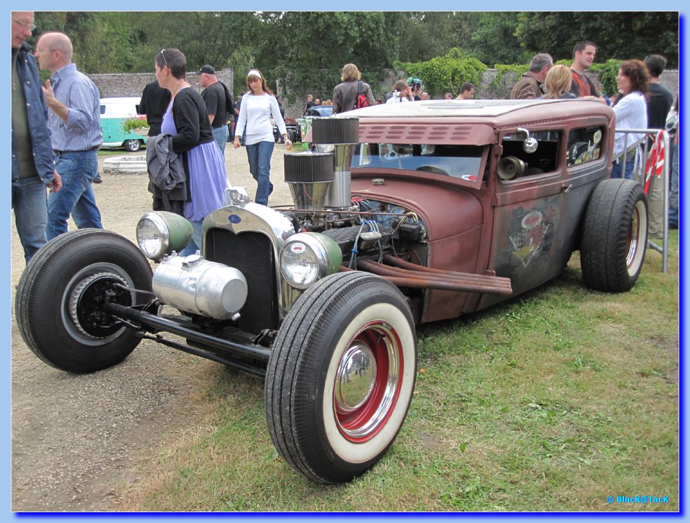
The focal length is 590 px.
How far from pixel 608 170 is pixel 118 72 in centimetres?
3657

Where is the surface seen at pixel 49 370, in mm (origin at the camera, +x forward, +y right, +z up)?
(3496, -1755, -646)

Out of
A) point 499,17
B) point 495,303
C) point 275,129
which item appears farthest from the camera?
point 499,17

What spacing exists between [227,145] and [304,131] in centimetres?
805

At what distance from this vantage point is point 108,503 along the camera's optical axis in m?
2.37

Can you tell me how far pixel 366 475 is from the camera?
8.14ft

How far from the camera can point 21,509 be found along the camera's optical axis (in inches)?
93.0

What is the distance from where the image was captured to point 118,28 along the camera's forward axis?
37.3 metres

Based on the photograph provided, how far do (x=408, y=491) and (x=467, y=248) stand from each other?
1.69 metres

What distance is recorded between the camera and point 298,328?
7.38 ft

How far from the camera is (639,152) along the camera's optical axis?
6035mm

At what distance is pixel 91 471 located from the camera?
2568mm

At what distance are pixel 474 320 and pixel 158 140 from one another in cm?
257

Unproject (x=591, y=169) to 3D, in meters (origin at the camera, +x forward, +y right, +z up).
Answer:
(4.53, 1.89, 0.71)

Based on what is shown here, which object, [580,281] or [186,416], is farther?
[580,281]

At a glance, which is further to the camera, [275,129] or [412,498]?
[275,129]

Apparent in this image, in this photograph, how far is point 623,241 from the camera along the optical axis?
4.40 metres

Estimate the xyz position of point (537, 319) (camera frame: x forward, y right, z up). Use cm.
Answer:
(409, 134, -41)

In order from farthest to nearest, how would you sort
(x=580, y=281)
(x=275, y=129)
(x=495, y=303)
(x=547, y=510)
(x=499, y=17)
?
1. (x=499, y=17)
2. (x=275, y=129)
3. (x=580, y=281)
4. (x=495, y=303)
5. (x=547, y=510)

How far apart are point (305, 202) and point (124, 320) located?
3.91ft

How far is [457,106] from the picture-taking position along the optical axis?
14.0ft

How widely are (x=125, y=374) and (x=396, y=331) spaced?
1764 mm

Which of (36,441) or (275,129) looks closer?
(36,441)
